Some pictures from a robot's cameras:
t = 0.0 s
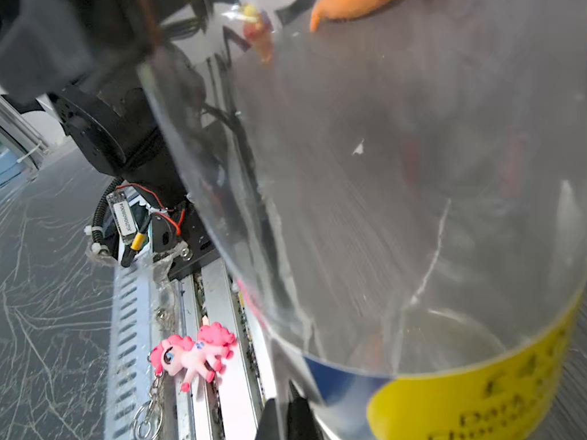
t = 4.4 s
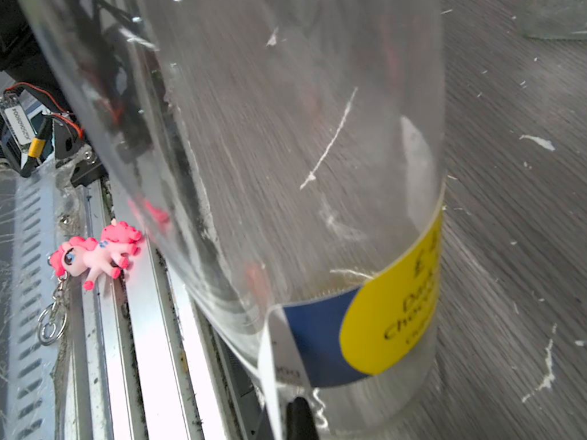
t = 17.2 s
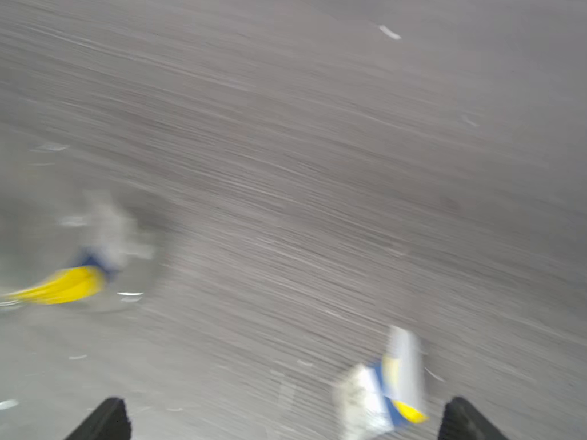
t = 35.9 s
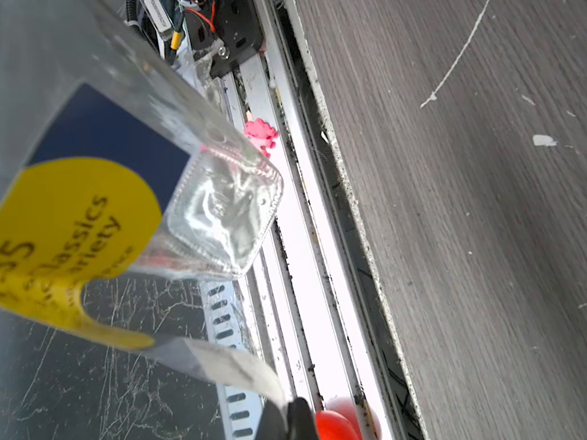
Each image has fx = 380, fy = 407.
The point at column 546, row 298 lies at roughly 8.2 inches from the camera.
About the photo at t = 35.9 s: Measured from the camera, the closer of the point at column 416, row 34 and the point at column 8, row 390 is the point at column 416, row 34.
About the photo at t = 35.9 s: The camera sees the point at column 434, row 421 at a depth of 9.1 inches.
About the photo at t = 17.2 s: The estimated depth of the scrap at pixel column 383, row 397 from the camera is 11.2 inches.
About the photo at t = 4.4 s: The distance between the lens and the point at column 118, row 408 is 8.1 inches.
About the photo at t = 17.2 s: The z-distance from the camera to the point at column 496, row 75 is 14.2 inches.
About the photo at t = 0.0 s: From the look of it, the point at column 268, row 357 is 9.8 inches from the camera.
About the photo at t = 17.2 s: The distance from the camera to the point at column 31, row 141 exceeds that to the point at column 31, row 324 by 2.5 inches.
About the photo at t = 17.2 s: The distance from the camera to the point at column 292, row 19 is 16.1 inches.
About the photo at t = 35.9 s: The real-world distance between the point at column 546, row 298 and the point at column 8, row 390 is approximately 21.3 inches.
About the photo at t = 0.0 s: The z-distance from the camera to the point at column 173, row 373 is 10.3 inches.
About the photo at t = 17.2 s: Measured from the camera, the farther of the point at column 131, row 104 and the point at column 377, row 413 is the point at column 131, row 104.
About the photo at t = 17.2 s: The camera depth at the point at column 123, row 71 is 16.2 inches.
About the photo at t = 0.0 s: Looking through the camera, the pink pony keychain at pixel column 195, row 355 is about 10.3 inches away.
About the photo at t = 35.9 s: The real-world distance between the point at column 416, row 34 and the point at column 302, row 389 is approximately 9.6 inches.
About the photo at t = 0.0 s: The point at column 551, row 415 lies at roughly 7.0 inches from the camera.
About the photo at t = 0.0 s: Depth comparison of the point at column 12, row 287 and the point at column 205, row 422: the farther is the point at column 12, row 287.
